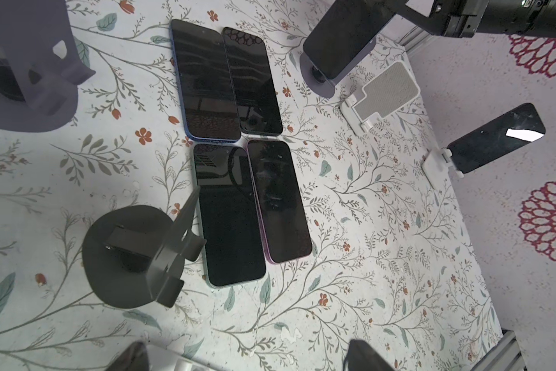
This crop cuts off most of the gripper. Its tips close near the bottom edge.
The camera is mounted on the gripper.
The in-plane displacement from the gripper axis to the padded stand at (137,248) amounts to 8 centimeters left and 3 centimeters down.
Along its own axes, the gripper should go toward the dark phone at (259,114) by 2 centimeters right and 3 centimeters up.
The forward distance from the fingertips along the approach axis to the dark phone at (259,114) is 31 centimeters.
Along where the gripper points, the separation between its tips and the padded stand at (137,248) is 10 centimeters.
